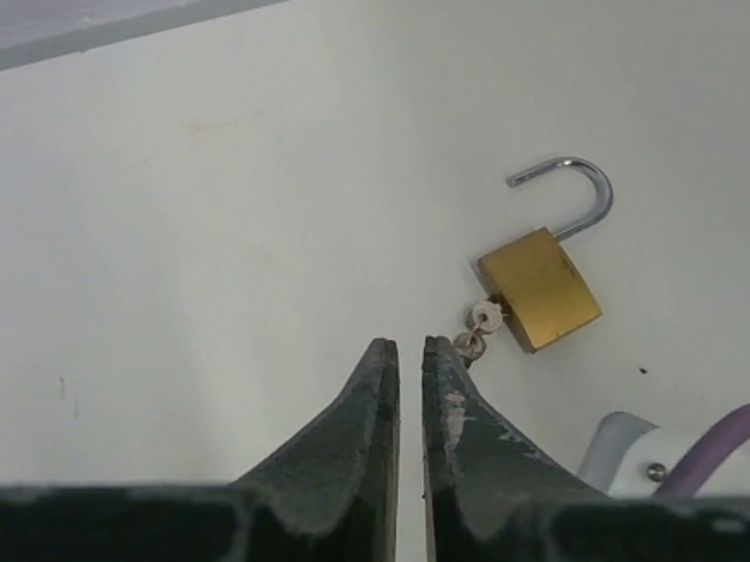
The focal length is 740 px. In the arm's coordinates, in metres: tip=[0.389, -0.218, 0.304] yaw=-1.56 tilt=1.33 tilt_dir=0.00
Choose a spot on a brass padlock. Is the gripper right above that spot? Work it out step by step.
Brass padlock: at (528, 270)
Going straight down, the gripper lands at: (398, 516)
Offset right in the image ≈ 0.080 m
Offset up in the image ≈ 0.141 m
Image right, in the arm's axes = (cos(yaw), sin(yaw)) = (cos(-1.56), sin(-1.56)) = (0.011, -1.000)
Image up, in the arm's axes = (-sin(yaw), cos(yaw)) = (1.000, 0.011)
Move = offset right × image right + offset up × image up = 0.080 × (0.011, -1.000) + 0.141 × (1.000, 0.011) = (0.142, -0.078) m
Goal = tip + move = (0.389, -0.218) + (0.142, -0.078) = (0.531, -0.296) m
Distance to move = √(0.142² + (-0.078)²) = 0.162 m
Lined up (within 0.02 m)? 0.162 ≥ 0.02, so no
